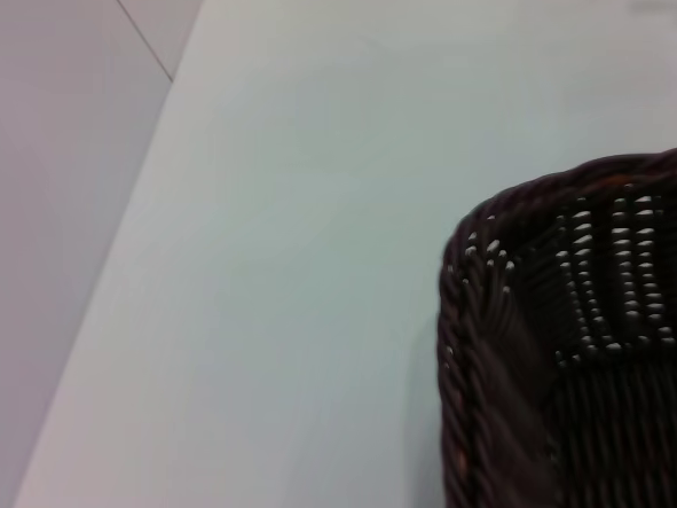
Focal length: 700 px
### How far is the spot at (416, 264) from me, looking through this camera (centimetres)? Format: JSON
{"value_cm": 43.7}

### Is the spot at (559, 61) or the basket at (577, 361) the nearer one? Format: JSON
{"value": "basket at (577, 361)"}

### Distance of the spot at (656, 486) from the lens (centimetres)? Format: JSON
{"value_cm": 32.7}

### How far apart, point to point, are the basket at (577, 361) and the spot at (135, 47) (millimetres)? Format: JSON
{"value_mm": 415}

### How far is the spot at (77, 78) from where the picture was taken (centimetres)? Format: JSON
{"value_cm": 48.9}

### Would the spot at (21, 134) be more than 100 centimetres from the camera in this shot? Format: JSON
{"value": false}

